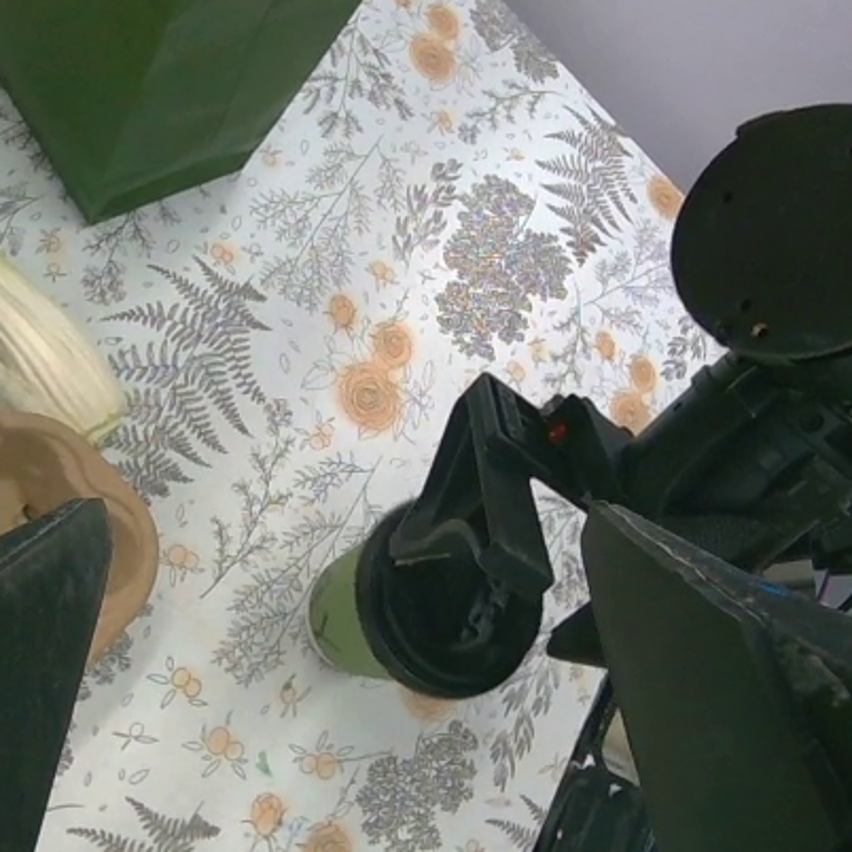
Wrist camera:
The Euclidean distance from the gripper fingertips to the dark green paper bag at (151, 32) is 250 millimetres.
